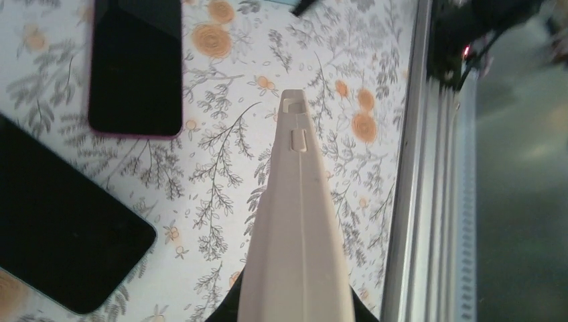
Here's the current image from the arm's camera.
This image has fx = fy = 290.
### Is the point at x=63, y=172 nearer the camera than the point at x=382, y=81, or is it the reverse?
Closer: the point at x=63, y=172

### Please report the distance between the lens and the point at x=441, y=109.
The camera is 44.3 cm from the point at x=441, y=109.

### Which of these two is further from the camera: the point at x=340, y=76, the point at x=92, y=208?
The point at x=340, y=76 is more distant.

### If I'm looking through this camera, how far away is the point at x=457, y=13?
It's roughly 45.3 cm from the lens.

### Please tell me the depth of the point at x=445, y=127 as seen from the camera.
Approximately 43.6 cm.

